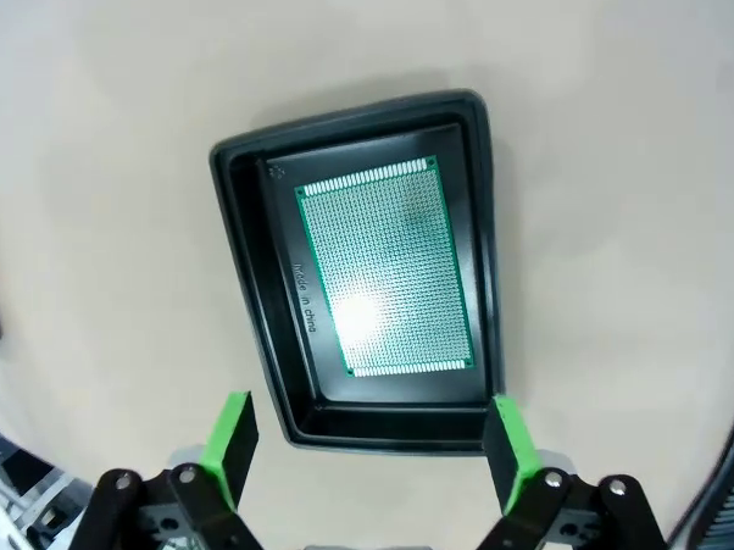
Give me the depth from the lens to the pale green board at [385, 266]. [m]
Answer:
about 0.242 metres
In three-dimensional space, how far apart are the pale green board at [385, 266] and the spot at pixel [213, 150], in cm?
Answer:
about 11.3 centimetres
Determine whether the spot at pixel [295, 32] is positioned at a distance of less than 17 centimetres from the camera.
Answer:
nope
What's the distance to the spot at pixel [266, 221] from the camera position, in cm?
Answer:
about 24.6 centimetres
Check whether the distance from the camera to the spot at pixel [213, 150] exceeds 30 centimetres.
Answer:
nope
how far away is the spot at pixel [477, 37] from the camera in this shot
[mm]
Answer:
about 190 millimetres
